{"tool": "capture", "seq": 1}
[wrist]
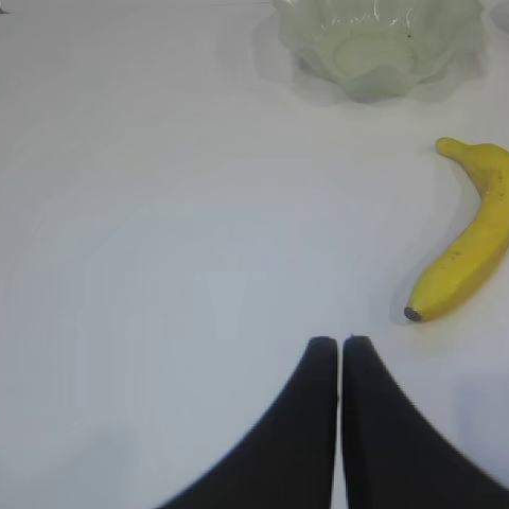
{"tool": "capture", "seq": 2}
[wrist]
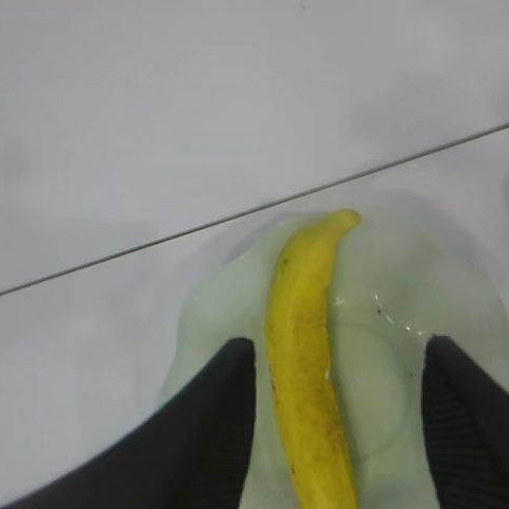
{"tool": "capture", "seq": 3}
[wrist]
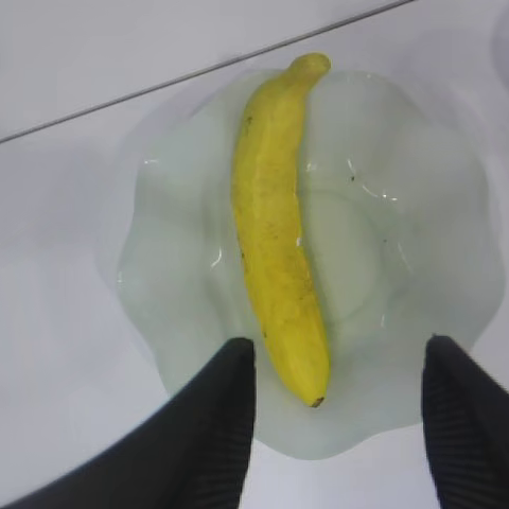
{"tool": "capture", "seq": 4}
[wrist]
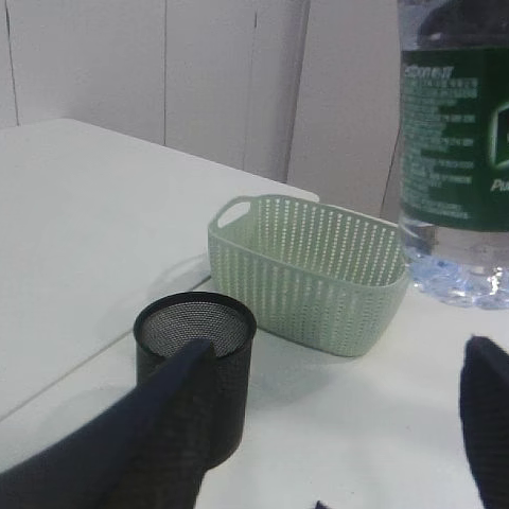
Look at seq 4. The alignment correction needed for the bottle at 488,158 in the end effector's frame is 4.5 centimetres to the right and 3.9 centimetres up.
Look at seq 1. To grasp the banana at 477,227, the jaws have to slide right.
